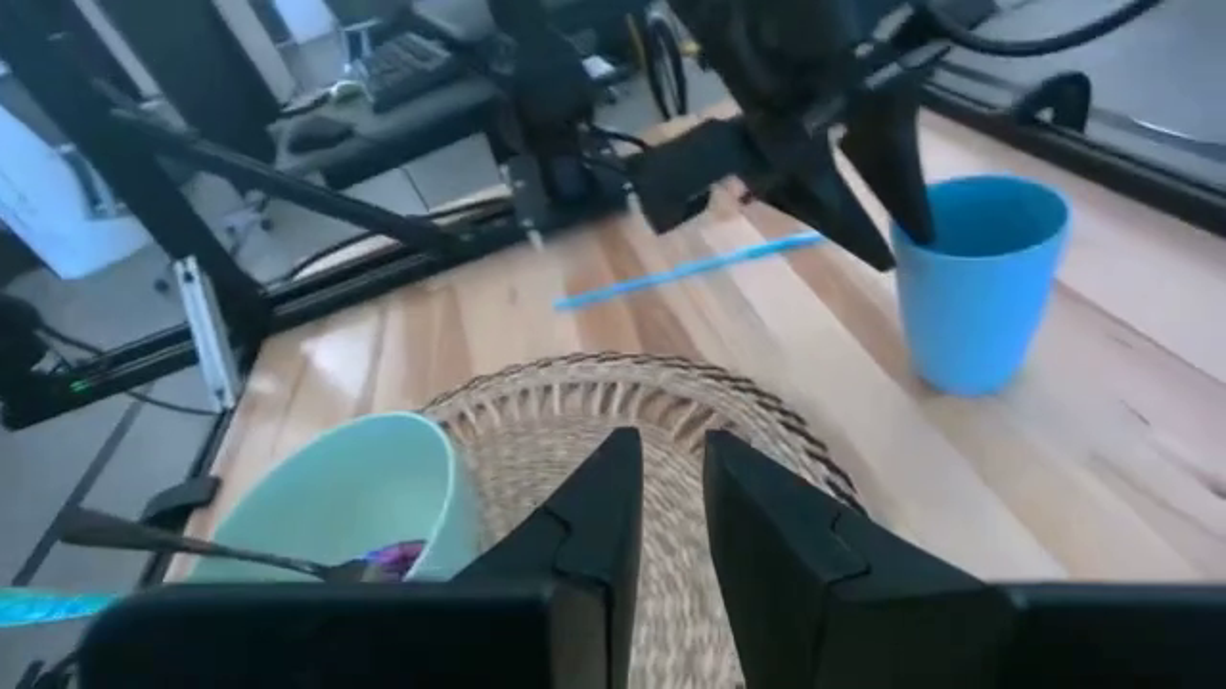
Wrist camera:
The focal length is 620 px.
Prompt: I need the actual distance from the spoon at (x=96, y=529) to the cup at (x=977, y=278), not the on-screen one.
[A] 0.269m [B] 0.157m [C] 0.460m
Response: [C] 0.460m

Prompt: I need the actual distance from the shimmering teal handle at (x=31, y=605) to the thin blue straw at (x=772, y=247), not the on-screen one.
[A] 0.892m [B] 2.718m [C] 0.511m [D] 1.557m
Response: [C] 0.511m

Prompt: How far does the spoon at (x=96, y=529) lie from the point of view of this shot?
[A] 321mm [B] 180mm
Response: [A] 321mm

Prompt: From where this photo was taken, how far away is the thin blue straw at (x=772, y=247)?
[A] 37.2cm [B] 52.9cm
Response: [B] 52.9cm

